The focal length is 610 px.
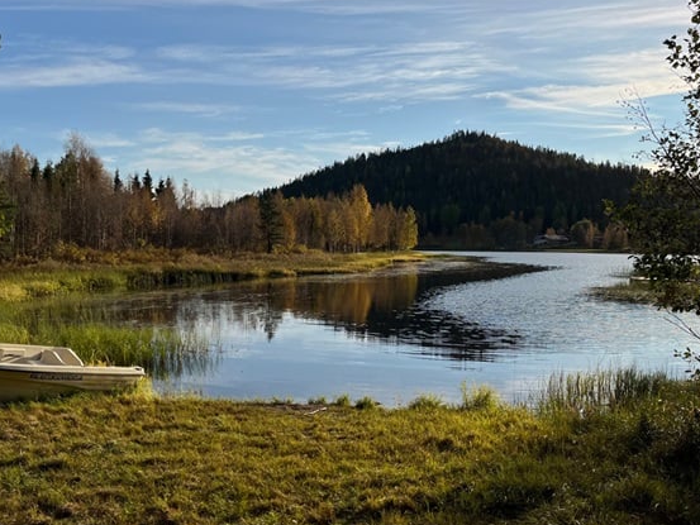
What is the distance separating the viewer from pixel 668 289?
20.6 feet

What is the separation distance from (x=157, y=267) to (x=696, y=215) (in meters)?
45.3

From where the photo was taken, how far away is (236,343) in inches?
830

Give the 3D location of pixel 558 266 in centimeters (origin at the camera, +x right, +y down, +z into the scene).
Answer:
(2716, 50, 7796)

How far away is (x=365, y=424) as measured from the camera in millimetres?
8985

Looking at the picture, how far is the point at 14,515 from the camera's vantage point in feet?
18.5

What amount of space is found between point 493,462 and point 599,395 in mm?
6715

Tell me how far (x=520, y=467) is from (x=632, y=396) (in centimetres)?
659

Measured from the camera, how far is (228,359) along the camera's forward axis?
1802 centimetres

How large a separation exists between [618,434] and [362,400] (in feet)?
16.5

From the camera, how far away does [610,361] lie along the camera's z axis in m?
18.2

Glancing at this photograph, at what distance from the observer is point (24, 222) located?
2133 inches

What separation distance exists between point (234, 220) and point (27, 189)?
26.9 meters

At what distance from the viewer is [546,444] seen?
287 inches

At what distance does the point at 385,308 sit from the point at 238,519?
27.2 m

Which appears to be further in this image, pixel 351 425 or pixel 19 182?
pixel 19 182

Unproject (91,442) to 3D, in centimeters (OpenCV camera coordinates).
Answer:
(-326, 227, 780)

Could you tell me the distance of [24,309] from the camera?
26493mm

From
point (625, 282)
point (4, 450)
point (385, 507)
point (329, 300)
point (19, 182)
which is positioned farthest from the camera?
point (19, 182)

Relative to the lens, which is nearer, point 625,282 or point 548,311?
point 548,311

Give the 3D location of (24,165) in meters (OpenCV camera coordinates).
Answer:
(-37.82, -11.34, 72.20)

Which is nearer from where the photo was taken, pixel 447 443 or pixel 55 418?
pixel 447 443

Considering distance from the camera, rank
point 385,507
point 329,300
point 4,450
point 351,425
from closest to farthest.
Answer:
1. point 385,507
2. point 4,450
3. point 351,425
4. point 329,300
